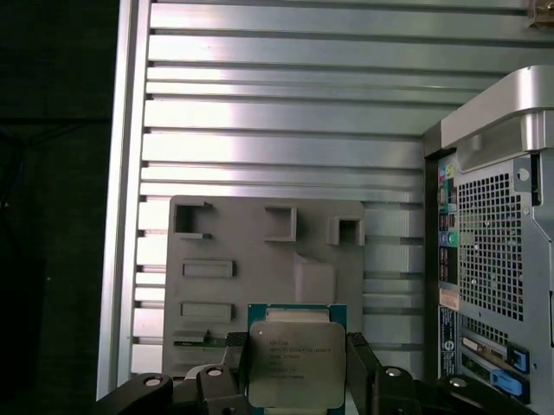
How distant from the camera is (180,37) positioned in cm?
40.4

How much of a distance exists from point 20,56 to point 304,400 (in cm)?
161.6

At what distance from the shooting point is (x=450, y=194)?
1.141 ft

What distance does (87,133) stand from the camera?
1.240 metres

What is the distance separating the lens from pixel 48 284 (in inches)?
47.48

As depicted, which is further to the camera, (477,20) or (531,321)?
(477,20)

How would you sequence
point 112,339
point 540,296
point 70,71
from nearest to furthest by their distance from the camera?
point 540,296
point 112,339
point 70,71

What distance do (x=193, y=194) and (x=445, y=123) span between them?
0.871 ft

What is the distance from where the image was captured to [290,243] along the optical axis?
0.383m

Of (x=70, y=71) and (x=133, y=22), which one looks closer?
(x=133, y=22)

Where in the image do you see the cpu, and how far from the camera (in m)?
(294,364), 0.151 m

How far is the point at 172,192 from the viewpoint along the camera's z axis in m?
0.396

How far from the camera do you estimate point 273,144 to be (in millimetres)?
397

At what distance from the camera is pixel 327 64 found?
402 mm

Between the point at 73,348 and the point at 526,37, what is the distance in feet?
4.784

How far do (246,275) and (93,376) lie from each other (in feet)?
3.736

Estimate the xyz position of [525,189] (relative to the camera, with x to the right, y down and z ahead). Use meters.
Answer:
(0.176, -0.015, 0.239)

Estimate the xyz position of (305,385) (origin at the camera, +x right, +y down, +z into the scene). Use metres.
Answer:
(0.013, 0.077, 0.150)

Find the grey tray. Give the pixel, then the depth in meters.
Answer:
[252, 260], 0.381 meters
